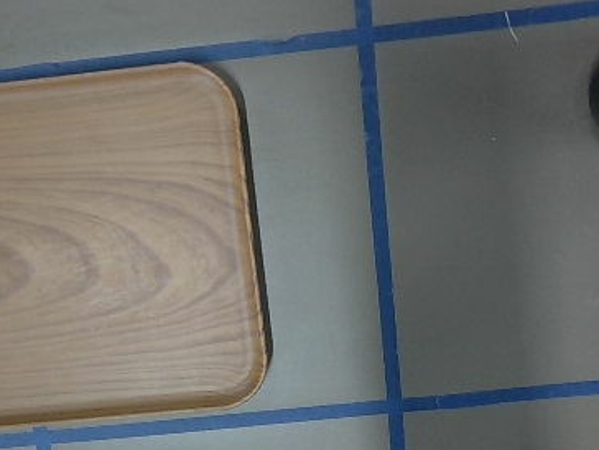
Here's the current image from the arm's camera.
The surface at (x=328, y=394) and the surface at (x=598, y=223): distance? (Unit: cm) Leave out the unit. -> 20.5
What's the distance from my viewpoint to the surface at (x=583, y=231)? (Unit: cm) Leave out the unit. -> 48.6
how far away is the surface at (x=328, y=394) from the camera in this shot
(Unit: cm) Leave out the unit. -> 50.5
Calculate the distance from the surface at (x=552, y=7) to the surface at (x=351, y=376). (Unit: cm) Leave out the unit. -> 26.0
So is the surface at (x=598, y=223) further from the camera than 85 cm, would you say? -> No
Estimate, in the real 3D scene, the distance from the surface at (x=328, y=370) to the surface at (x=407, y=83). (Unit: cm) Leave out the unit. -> 19.1
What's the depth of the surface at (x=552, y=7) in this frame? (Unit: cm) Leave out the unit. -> 46.4
